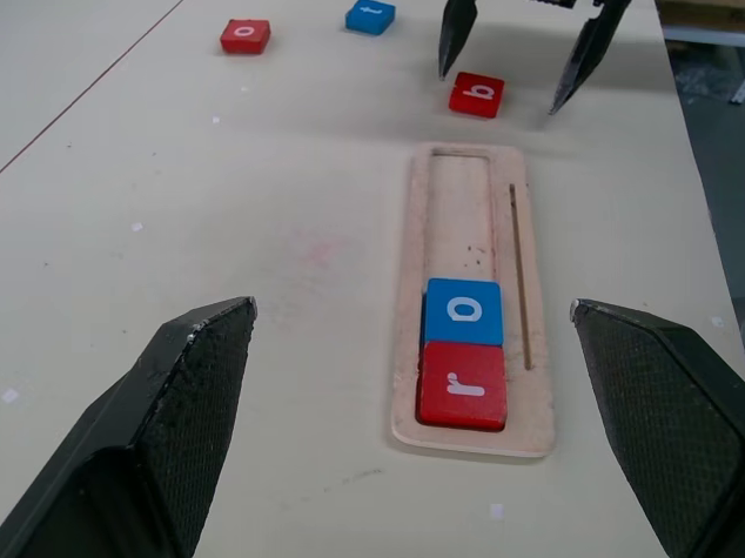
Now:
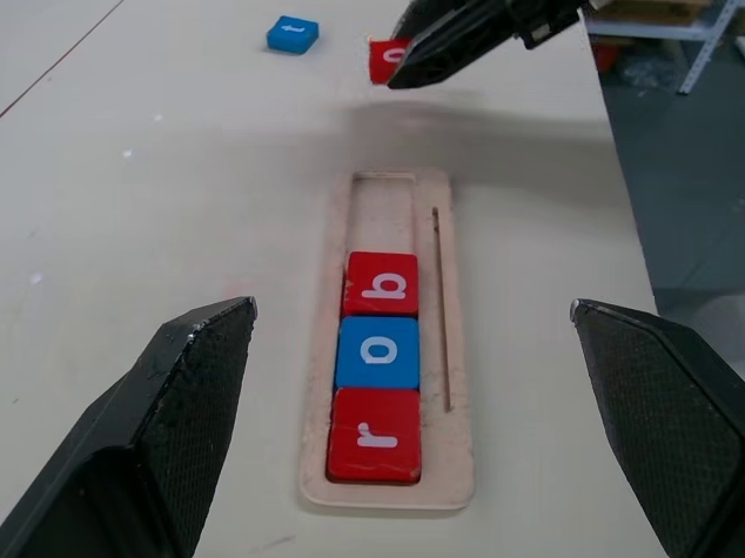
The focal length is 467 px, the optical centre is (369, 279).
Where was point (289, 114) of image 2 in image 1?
[367, 91]
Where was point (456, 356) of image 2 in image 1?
[536, 320]
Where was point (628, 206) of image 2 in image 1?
[701, 194]
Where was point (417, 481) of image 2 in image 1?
[502, 428]
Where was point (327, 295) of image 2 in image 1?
[410, 258]
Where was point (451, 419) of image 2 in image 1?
[532, 377]
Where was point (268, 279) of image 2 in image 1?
[352, 240]
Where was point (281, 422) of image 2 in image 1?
[369, 369]
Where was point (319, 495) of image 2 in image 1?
[409, 435]
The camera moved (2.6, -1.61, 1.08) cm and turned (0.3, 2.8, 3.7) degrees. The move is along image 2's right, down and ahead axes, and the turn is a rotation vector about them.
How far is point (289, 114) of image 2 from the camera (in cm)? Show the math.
In image 1: (367, 91)
Lens distortion: small
Corrected for the turn = (367, 91) rotated by (-0.3, -2.8, -3.7) degrees = (332, 95)
Parallax in x = 332 − 289 = 43 px
Pixels from centre = 332 − 369 = -37 px
Depth = (focal length × move right − pixels from centre × move ahead) / parallax = (467 × 2.6 − (-37) × 1.08) / 43 = (1214.2 − (-39.96)) / 43 = 1254.16 / 43 = 29.2 cm
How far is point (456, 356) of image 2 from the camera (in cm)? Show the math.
In image 1: (536, 320)
Lens distortion: small
Corrected for the turn = (536, 320) rotated by (-0.3, -2.8, -3.7) degrees = (513, 312)
Parallax in x = 513 − 456 = 57 px
Pixels from centre = 513 − 369 = 144 px
Depth = (focal length × move right − pixels from centre × move ahead) / parallax = (467 × 2.6 − 144 × 1.08) / 57 = (1214.2 − 155.52) / 57 = 1058.68 / 57 = 18.6 cm
